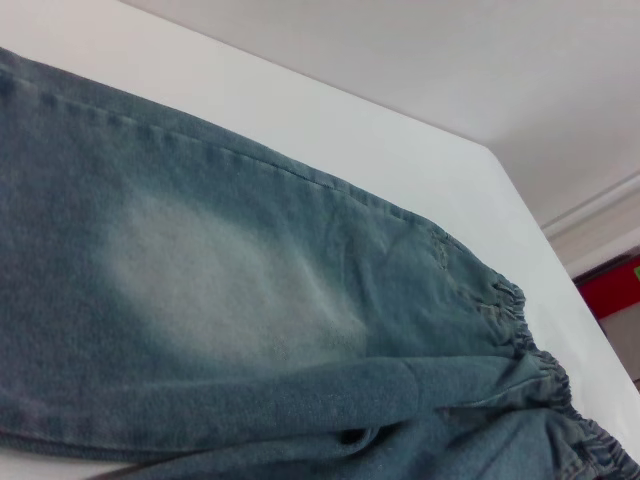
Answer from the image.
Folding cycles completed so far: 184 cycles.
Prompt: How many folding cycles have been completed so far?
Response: 184 cycles

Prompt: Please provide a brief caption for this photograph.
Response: Faded blue denim on a white surface

Prompt: Looking at this photo, what's the depth of the point at <27, 290>? Use centimeters. Number only.
Response: 23.2

Prompt: Identify whichever of the point at <559, 191> and the waist at <530, 349> lies farther from the camera.
Response: point at <559, 191>

Prompt: So how far away from us is the point at <198, 388> in this picture? Use centimeters. Number only.
Response: 25.8

Prompt: Is the point at <208, 129> or is the point at <206, 443> the farther one from the camera?
Response: point at <208, 129>

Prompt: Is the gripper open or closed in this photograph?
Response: No gripper is visible.

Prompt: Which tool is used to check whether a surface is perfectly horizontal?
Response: A spirit level

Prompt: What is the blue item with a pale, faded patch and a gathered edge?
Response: A denim garment, apparently trousers

